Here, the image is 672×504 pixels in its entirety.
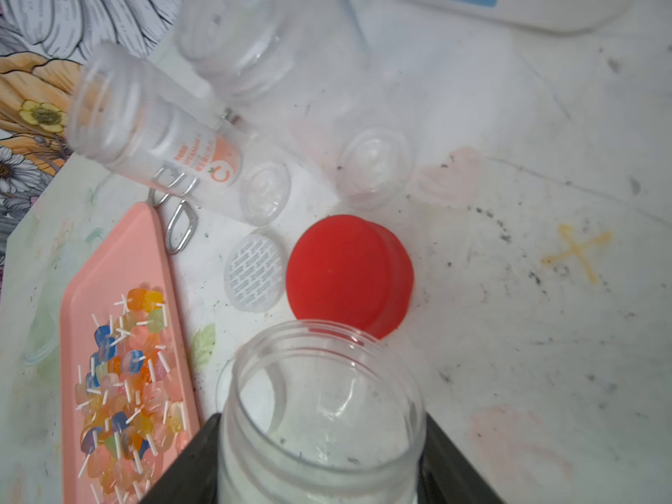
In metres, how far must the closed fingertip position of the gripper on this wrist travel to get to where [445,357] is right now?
0.080

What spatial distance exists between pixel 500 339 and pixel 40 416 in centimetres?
56.2

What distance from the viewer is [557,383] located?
0.406 feet

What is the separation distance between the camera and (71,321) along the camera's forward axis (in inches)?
13.87

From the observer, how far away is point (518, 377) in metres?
0.130

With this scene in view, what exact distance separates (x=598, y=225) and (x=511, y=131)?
2.25 inches

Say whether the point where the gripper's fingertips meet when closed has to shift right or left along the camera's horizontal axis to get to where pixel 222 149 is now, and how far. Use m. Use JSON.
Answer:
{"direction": "left", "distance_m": 0.065}

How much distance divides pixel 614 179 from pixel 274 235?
7.40 inches

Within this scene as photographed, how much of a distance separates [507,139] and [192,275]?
0.837 feet

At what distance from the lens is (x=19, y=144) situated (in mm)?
467

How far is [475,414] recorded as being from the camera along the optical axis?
13.5cm

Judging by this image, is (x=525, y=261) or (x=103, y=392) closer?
(x=525, y=261)

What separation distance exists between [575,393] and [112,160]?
231mm

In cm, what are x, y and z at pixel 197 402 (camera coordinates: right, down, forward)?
(-11.5, 11.6, 22.3)

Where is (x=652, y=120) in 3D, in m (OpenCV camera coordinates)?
(0.131, -0.051, 0.128)

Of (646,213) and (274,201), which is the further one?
(274,201)

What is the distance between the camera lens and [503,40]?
162mm

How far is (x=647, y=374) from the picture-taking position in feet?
0.371

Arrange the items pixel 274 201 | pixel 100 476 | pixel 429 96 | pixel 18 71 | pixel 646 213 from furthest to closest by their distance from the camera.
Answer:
pixel 18 71 > pixel 100 476 > pixel 274 201 > pixel 429 96 > pixel 646 213

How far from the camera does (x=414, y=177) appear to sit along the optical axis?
17.1 centimetres

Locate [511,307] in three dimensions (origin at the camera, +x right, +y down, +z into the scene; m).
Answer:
(0.082, 0.025, 0.137)

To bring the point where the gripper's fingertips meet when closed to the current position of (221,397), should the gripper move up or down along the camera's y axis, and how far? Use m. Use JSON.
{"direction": "down", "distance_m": 0.051}

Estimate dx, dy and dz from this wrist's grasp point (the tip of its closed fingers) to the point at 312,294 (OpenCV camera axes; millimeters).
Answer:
(-8, -32, 61)

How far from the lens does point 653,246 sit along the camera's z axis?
0.120 metres

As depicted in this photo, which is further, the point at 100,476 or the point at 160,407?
the point at 100,476

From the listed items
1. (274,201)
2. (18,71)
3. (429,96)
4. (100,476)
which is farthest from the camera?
(18,71)

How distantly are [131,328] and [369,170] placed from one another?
274mm
